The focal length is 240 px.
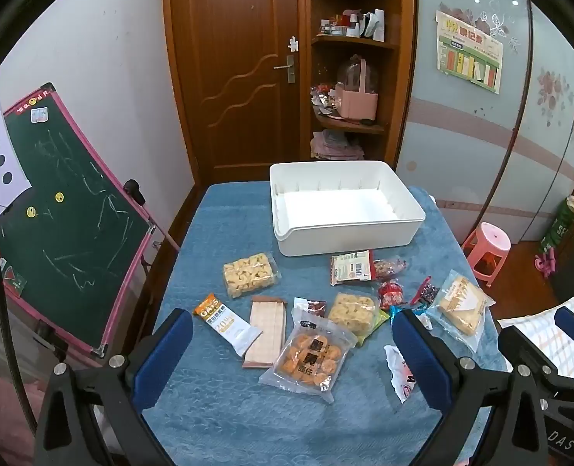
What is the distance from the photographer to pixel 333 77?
1.234 metres

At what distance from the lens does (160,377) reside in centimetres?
6.7

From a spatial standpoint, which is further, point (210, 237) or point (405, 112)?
point (405, 112)

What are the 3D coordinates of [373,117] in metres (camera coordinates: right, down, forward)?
(0.415, -0.563, 0.997)

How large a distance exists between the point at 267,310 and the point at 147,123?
50.33 inches

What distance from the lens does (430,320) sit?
345mm

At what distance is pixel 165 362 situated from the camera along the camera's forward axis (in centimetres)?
7.3

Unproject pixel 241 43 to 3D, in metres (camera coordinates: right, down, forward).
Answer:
(-0.282, -1.186, 1.104)

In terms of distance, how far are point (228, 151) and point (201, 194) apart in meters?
0.417

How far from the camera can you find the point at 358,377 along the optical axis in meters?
0.298

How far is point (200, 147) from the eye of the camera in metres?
1.627

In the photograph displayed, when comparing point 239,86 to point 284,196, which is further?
point 239,86

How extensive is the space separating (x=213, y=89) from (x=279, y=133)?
56.6cm

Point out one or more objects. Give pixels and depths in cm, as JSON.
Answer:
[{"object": "rigid white rectangular bin", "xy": [345, 229], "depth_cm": 42.5}, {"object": "blue towel", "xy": [291, 426], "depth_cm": 24.9}]

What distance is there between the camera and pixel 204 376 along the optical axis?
30.3cm

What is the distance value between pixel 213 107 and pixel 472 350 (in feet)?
5.779

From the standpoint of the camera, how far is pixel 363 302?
1.151 ft

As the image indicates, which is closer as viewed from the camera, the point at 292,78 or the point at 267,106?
the point at 292,78
